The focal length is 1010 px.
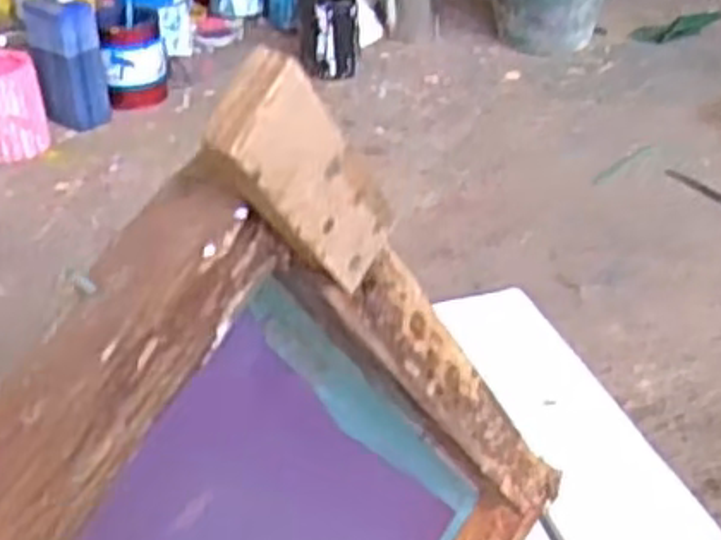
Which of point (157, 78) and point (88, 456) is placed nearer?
point (88, 456)

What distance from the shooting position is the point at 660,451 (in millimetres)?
940

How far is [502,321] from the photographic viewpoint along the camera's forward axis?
106.7cm

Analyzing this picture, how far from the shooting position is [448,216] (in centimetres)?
125.3

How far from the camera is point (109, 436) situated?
283 millimetres

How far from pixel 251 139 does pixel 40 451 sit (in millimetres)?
100

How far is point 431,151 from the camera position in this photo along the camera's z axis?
54.04 inches

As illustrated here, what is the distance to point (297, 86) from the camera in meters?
0.26

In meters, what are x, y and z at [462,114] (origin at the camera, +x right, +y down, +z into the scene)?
(0.149, -0.227, 1.457)

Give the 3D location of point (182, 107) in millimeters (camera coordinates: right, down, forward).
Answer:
(-256, -237, 1472)

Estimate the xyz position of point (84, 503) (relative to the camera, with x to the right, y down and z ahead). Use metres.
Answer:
(-0.076, 0.064, 0.286)

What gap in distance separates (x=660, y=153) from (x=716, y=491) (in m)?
0.60

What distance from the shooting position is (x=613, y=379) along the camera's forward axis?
101.8 cm

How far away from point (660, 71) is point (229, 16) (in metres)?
0.71

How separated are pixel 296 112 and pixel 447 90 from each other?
128.0 cm

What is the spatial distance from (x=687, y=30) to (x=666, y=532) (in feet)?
3.26

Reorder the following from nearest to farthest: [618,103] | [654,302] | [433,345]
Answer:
[433,345], [654,302], [618,103]

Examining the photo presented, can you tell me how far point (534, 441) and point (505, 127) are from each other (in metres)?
0.60

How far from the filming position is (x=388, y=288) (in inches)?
14.53

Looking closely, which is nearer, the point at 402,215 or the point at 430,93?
the point at 402,215

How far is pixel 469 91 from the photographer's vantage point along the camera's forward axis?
150.6 cm

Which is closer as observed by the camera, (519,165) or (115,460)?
(115,460)

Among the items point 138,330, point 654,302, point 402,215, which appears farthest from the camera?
point 402,215
